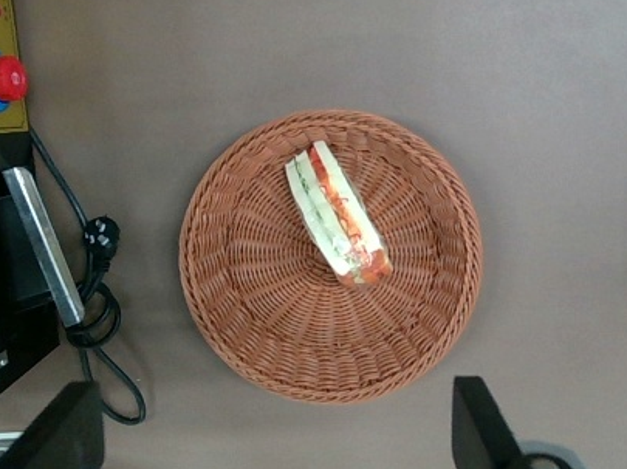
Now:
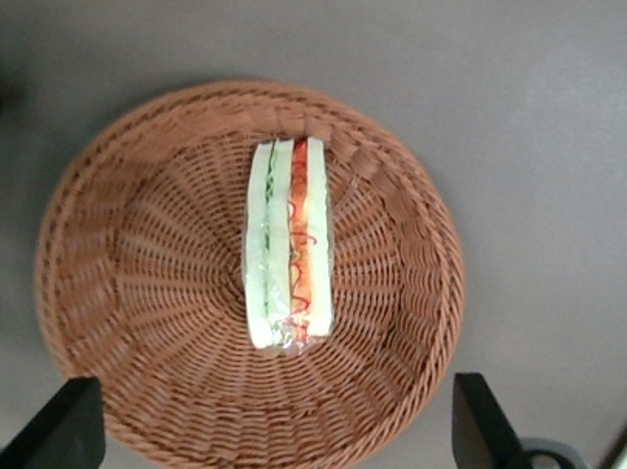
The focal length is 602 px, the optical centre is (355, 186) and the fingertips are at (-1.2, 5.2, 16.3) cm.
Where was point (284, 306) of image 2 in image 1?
[346, 243]
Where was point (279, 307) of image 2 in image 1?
[343, 245]
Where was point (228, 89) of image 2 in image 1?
[247, 138]
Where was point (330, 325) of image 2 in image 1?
[393, 256]
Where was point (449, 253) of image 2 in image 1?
[439, 165]
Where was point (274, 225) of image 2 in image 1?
[318, 203]
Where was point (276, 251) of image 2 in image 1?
[326, 217]
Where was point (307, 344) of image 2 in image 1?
[386, 277]
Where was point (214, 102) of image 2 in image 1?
[244, 151]
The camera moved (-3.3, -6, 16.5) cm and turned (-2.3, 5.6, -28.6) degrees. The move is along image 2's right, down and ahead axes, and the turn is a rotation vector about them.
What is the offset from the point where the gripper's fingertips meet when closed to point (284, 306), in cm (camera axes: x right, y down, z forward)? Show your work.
In image 1: (346, 243)
Lens distortion: small
With the camera's turn undone = (346, 243) rotated by (2.3, -5.6, 28.6) degrees = (269, 194)
Disparity in y = 194 - 306 = -112 px
Pixels from centre = 194 - 186 = 8 px
Depth = (focal length · move down - pixels from centre · move ahead) / disparity = (602 · (-6) - 8 · 16.5) / (-112) = (-3612 - 132) / (-112) = -3744 / (-112) = 33.4 cm
Right of the camera = (x - centre x) · depth / focal length = (284 - 355) · 33.4 / 602 = -3.9 cm
Down from the camera = (y - centre y) · depth / focal length = (306 - 186) · 33.4 / 602 = 6.7 cm
From the fingertips = (right, down, depth) - fingertips = (-3.9, 6.7, 33.4) - (-1.2, 5.2, 16.3) = (-2.7, 1.5, 17.1) cm
If I closed now, would that point be between the fingertips? no
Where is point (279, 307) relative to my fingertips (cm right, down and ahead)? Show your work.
In image 1: (343, 245)
Lens distortion: small
With the camera's turn undone = (343, 245) rotated by (2.3, -5.6, 28.6) degrees = (265, 195)
Disparity in y = 195 - 307 = -112 px
Pixels from centre = 195 - 186 = 9 px
Depth = (focal length · move down - pixels from centre · move ahead) / disparity = (602 · (-6) - 9 · 16.5) / (-112) = (-3612 - 148.5) / (-112) = -3760.5 / (-112) = 33.6 cm
Right of the camera = (x - centre x) · depth / focal length = (279 - 355) · 33.6 / 602 = -4.2 cm
Down from the camera = (y - centre y) · depth / focal length = (307 - 186) · 33.6 / 602 = 6.8 cm
From the fingertips = (right, down, depth) - fingertips = (-4.2, 6.8, 33.6) - (-1.2, 5.2, 16.3) = (-3.0, 1.6, 17.3) cm
If I closed now, would that point be between the fingertips? no
